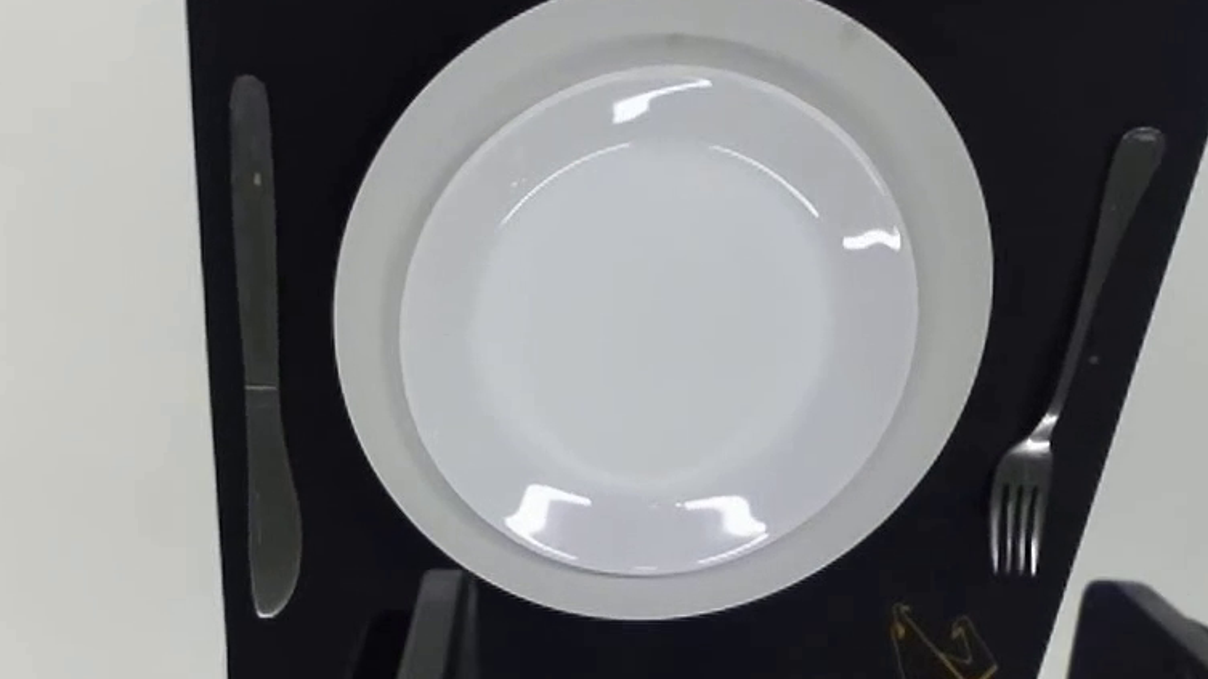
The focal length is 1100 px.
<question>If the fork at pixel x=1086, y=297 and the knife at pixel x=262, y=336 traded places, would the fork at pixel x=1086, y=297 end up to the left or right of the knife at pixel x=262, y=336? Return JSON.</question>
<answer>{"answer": "left"}</answer>
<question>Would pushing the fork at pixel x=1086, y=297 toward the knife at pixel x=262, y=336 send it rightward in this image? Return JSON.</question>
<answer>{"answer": "no"}</answer>
